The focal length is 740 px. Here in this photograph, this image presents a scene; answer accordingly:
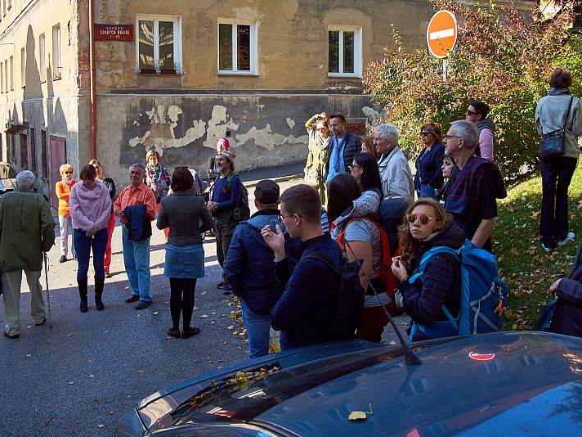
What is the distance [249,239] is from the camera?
5.83 m

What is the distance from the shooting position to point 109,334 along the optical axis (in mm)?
8499

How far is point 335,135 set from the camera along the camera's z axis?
962cm

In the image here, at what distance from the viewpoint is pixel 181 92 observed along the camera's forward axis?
2092cm

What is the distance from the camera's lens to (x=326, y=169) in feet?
34.0

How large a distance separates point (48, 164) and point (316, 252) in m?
23.6

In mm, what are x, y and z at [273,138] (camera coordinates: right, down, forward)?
(-527, -2391, 22354)

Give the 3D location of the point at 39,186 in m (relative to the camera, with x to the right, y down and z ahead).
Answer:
(-9.38, -1.17, 27.93)

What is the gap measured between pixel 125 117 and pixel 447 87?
1138cm

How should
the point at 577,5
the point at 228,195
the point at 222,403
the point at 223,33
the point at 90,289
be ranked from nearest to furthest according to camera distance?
the point at 222,403, the point at 228,195, the point at 90,289, the point at 577,5, the point at 223,33

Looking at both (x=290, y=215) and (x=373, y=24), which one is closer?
(x=290, y=215)

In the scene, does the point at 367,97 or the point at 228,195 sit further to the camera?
the point at 367,97

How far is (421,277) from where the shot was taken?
4.26 m

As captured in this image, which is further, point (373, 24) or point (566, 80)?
point (373, 24)

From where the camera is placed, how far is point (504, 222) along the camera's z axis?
32.4 feet

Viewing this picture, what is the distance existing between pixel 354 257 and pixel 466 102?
6.94 m

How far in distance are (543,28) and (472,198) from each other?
25.0 feet

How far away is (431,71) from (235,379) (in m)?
9.63

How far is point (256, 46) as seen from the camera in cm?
2175

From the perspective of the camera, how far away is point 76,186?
31.7 feet

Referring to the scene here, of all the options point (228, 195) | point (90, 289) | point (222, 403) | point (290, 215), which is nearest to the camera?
point (222, 403)

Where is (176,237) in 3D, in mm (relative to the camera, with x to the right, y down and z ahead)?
(-1217, 205, 7967)

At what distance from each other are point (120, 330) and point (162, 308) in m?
0.90
